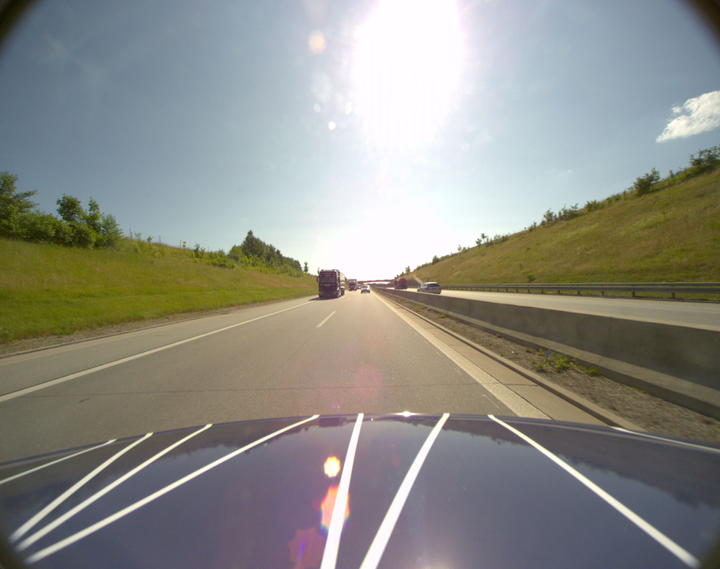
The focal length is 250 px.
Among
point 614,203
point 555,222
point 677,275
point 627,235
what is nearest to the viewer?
point 677,275

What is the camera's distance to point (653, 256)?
65.6 ft

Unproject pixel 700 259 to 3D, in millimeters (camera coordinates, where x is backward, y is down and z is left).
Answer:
(-16397, -1832, -21967)

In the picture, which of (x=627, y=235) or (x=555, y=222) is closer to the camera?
(x=627, y=235)

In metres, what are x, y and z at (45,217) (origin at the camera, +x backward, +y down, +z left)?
(-19.75, -5.45, 24.67)

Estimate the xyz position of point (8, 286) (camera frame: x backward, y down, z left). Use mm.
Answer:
(-10129, -15, 14143)

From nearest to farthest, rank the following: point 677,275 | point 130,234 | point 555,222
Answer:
point 677,275 → point 130,234 → point 555,222

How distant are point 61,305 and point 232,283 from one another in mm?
17357

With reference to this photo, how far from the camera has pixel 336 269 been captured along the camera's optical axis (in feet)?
109

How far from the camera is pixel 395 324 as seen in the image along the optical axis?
1046 centimetres

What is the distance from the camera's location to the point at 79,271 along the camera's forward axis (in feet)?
48.8

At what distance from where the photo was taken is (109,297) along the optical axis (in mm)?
13566

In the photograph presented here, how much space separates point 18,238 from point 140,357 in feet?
59.4

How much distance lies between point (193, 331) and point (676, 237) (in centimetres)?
3475

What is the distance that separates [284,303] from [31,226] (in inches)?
699

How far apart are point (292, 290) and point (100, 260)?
27.2 m

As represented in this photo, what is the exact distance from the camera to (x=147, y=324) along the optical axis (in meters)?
12.4

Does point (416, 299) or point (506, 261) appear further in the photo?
point (506, 261)

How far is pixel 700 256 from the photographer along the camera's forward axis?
16687mm

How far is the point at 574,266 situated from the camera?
26.5 meters

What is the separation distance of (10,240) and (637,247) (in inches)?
1802

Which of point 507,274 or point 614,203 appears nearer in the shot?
point 507,274

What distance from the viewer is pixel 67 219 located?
2033 cm
